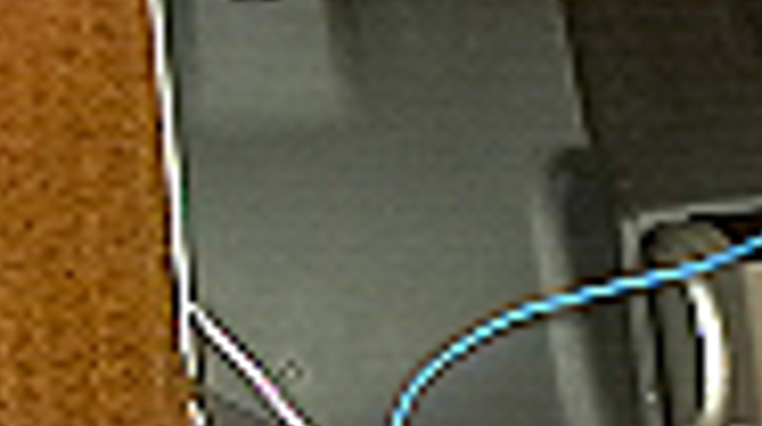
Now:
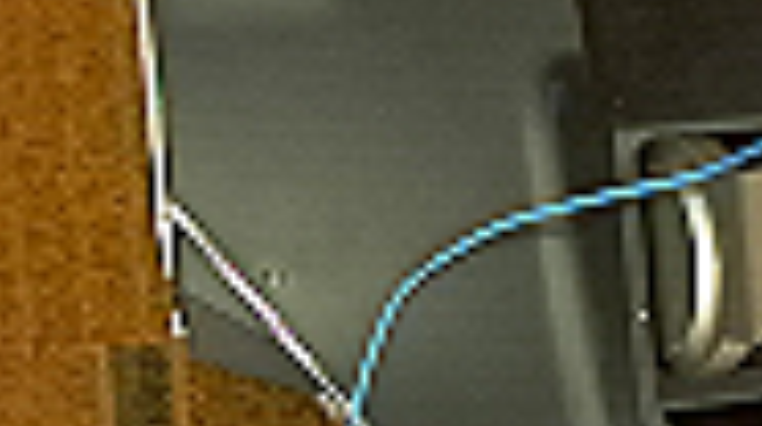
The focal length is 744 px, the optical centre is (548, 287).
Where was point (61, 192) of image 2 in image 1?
[81, 283]
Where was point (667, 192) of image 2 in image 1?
[675, 282]
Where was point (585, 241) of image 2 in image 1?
[595, 330]
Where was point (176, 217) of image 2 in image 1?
[195, 314]
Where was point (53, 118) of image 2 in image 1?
[76, 213]
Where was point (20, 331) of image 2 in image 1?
[38, 421]
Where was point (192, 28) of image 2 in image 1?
[214, 135]
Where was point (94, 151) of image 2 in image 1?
[115, 242]
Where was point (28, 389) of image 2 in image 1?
out of view
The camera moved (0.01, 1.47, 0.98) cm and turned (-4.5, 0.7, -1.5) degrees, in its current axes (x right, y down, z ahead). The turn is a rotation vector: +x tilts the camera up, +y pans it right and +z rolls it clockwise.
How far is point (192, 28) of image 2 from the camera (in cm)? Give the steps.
In image 1: (214, 135)
Lens distortion: small
Without the rotation = (214, 135) rotated by (4.5, -0.7, 1.5) degrees = (201, 63)
Disparity in y = 63 - 28 = 35 px
Pixels from centre = 63 - 287 = -224 px
Depth = (focal length · move down - pixels from centre · move ahead) / disparity = (744 · 1.47 - (-224) · 0.98) / 35 = (1093.68 - (-219.52)) / 35 = 1313.2 / 35 = 37.5 cm
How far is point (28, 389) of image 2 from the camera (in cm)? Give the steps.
In image 1: out of view, so can't triangulate
Depth ≈ 61.7 cm
